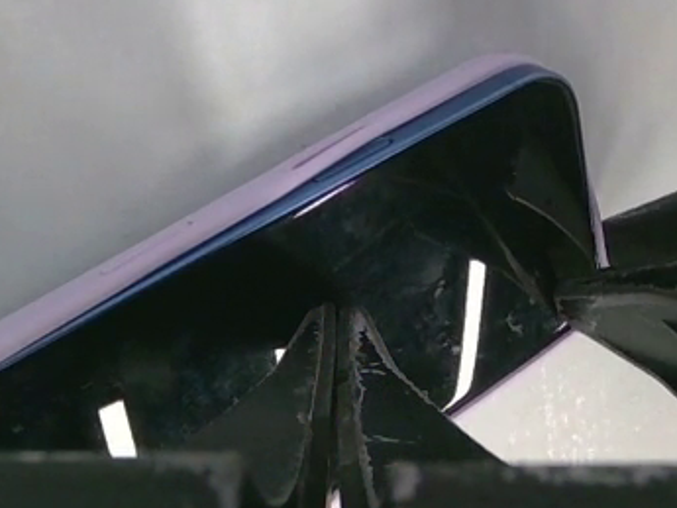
point (542, 418) z distance from camera: 208 millimetres.
point (456, 114) distance from lens: 148 millimetres.
point (28, 426) camera distance: 132 millimetres.
depth at point (572, 303): 169 millimetres.
point (69, 283) distance to camera: 141 millimetres.
